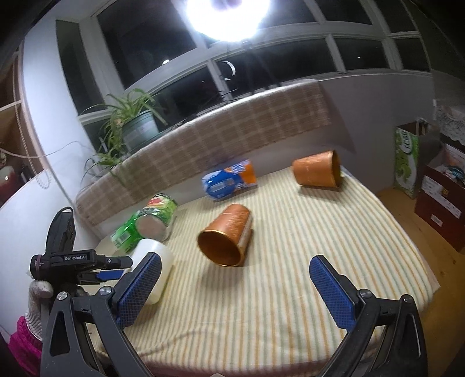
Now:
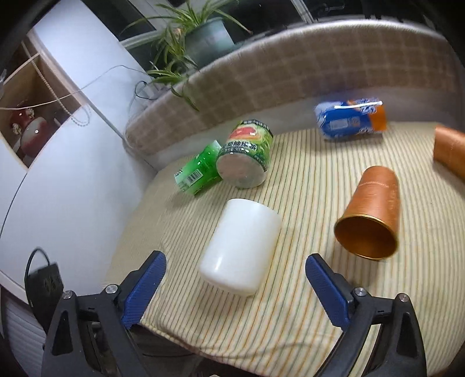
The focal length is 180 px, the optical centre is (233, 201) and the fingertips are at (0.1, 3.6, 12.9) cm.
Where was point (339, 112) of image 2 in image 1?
[217, 177]
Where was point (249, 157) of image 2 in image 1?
[155, 218]
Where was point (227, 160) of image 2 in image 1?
[141, 221]
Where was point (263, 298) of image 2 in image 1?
[165, 305]
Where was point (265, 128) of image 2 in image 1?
[169, 198]
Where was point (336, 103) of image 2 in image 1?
[217, 172]
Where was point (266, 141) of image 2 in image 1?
[168, 207]
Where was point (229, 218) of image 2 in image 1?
[138, 250]
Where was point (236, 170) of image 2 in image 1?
[149, 228]
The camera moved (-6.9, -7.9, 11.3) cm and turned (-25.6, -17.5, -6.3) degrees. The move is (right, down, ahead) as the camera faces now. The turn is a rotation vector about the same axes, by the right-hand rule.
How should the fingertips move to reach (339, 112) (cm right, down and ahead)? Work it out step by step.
In image 1: (217, 177)
Lens distortion: too large to triangulate
Depth by eye ~ 21.8 cm
Right of the camera ~ 16.3 cm
Down from the camera ~ -13.8 cm
Offset = (right, down, depth) - fingertips = (16.3, -13.8, 21.8) - (0.1, 3.6, 12.9) = (16.2, -17.4, 8.9) cm
Between the fingers? no
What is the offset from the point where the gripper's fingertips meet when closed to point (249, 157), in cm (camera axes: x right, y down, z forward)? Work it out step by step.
In image 1: (155, 218)
Lens distortion: too large to triangulate
Depth by eye ~ 24.5 cm
Right of the camera = (x - centre x) * depth / focal length = (249 - 233) * 24.5 / 180 = 2.2 cm
Down from the camera = (y - centre y) * depth / focal length = (157 - 201) * 24.5 / 180 = -6.0 cm
Offset = (right, down, depth) - fingertips = (2.2, -6.0, 24.5) - (0.1, 3.6, 12.9) = (2.1, -9.6, 11.6) cm
Between the fingers? no
